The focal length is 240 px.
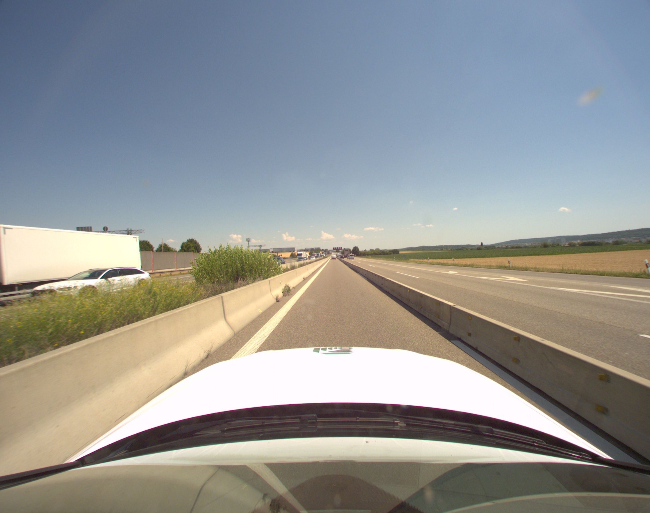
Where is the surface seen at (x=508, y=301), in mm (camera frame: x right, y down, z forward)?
(5817, 1484, 7891)

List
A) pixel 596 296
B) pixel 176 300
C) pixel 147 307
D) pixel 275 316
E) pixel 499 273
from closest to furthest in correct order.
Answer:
pixel 147 307
pixel 176 300
pixel 275 316
pixel 596 296
pixel 499 273

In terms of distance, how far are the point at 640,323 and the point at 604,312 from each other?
1200 mm

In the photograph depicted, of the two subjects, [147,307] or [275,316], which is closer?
[147,307]

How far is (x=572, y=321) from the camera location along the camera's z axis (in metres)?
5.49

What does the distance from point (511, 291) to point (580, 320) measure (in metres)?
4.66

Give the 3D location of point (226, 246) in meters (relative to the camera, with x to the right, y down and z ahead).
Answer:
(-4.41, -0.35, 10.44)

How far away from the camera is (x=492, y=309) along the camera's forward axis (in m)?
6.75

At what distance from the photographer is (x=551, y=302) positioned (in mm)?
7615

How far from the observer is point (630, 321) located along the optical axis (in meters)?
5.36

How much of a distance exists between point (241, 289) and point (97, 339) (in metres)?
3.53

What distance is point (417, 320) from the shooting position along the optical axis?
226 inches

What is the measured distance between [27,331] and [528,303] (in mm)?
10615

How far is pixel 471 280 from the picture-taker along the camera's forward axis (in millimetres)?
14181

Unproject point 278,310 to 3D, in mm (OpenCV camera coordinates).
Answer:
(-1483, 1580, 7042)

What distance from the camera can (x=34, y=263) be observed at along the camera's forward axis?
11.4 metres

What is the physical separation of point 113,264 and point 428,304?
18894mm

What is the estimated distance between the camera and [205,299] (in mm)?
4318

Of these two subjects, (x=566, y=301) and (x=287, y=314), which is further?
(x=566, y=301)

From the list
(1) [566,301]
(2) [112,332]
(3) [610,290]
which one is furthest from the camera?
(3) [610,290]

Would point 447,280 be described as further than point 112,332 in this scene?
Yes

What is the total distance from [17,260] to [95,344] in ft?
48.6

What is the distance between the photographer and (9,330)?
249 cm
